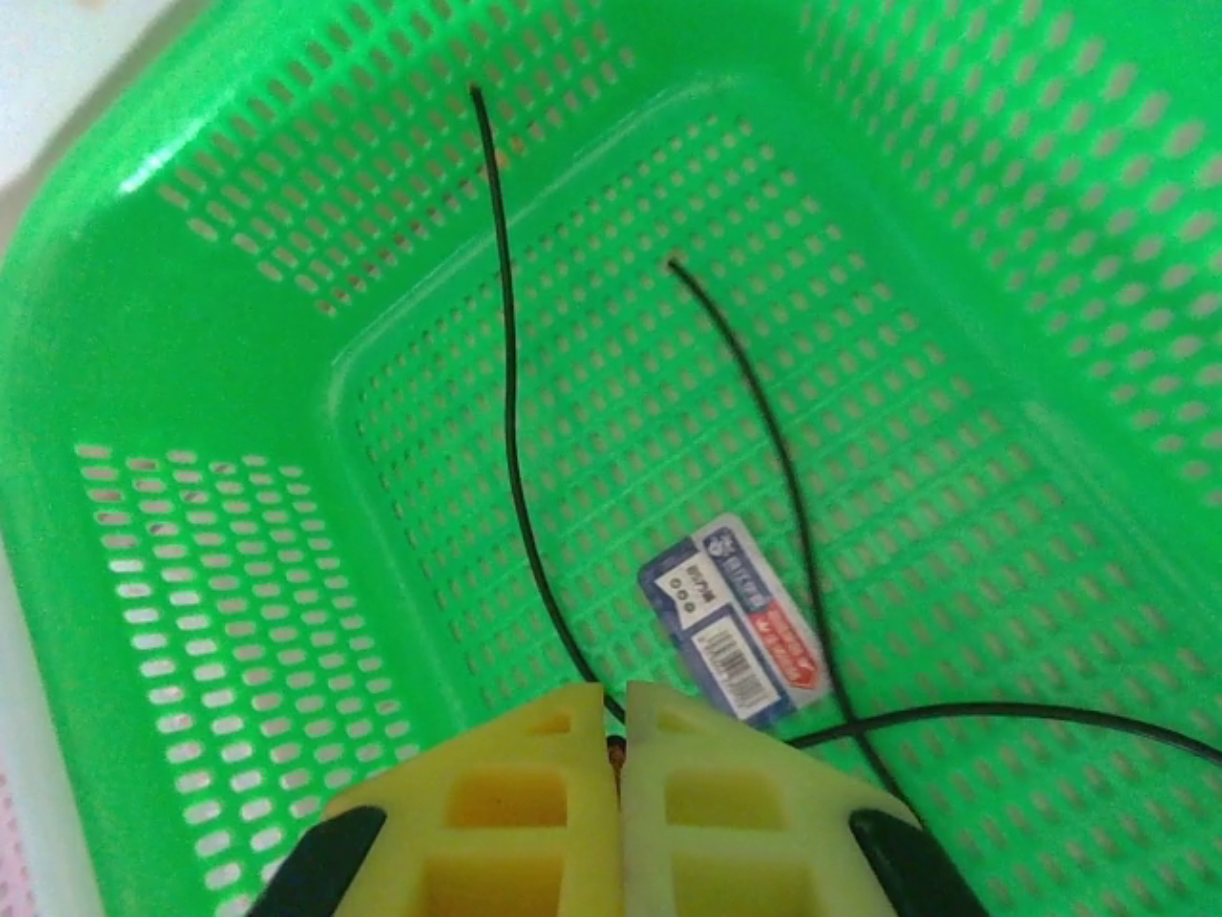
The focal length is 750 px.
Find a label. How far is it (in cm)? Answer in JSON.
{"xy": [745, 640], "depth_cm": 20.4}
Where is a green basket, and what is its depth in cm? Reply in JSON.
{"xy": [944, 209], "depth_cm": 18.9}
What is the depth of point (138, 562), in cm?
19.2
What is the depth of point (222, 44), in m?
0.19
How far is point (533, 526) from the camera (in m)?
0.23
